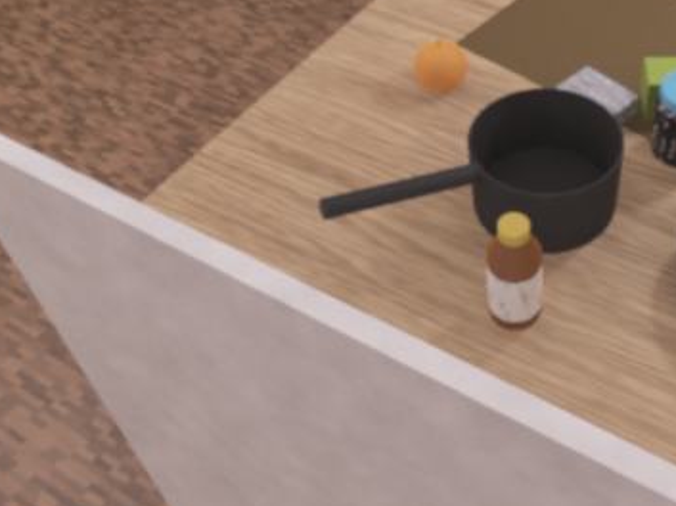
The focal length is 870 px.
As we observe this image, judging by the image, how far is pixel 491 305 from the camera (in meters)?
0.868

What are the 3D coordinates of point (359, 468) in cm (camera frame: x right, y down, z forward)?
(2.3, 18.2, 78.8)

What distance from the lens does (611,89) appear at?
3.393 feet

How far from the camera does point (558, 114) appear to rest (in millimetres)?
975

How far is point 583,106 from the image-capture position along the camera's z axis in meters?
0.946

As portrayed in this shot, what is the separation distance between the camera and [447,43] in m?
1.085

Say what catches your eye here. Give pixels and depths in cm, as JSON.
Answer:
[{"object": "bottle", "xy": [514, 275], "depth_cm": 80.3}, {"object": "pot", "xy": [531, 160], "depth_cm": 101.2}]

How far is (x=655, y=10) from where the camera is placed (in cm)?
116.8

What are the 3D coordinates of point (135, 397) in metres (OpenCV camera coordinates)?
(-0.221, 0.158, 1.079)

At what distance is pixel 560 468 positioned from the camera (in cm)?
55.7

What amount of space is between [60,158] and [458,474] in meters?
1.657

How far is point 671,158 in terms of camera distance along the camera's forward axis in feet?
3.137
